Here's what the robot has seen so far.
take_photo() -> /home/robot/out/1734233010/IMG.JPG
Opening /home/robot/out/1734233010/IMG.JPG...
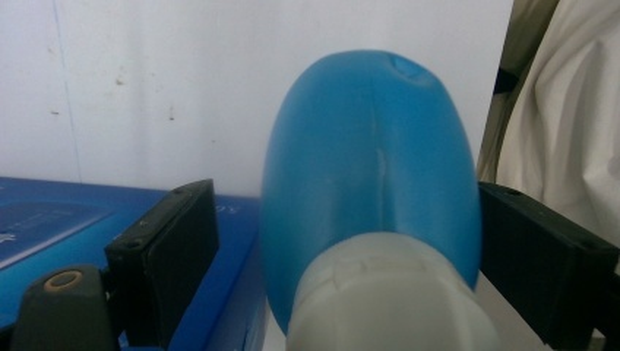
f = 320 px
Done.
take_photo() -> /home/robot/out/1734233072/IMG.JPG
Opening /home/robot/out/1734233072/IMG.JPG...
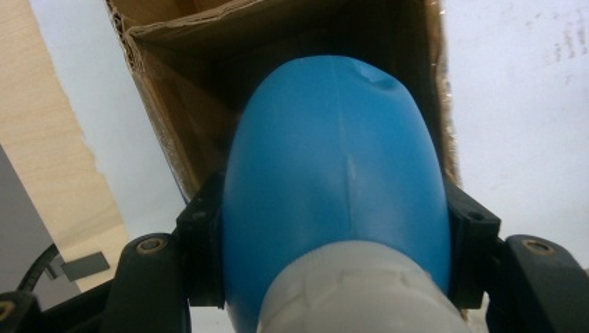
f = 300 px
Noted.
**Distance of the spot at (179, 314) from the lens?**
Roughly 53 mm

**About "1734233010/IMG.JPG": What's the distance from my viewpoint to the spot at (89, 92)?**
Roughly 238 mm

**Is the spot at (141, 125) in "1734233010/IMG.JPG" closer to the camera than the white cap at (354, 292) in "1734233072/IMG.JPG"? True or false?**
False

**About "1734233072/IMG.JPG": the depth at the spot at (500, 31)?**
Roughly 265 mm

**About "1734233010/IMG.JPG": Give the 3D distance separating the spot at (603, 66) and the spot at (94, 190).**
Roughly 461 mm

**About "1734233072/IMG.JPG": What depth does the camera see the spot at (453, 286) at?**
Roughly 81 mm

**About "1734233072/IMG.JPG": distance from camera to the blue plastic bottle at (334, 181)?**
Roughly 71 mm

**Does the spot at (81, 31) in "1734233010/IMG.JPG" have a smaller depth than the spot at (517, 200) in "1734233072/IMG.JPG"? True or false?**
True

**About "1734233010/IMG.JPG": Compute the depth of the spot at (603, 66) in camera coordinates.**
Roughly 295 mm

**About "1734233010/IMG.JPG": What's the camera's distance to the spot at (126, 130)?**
Roughly 245 mm

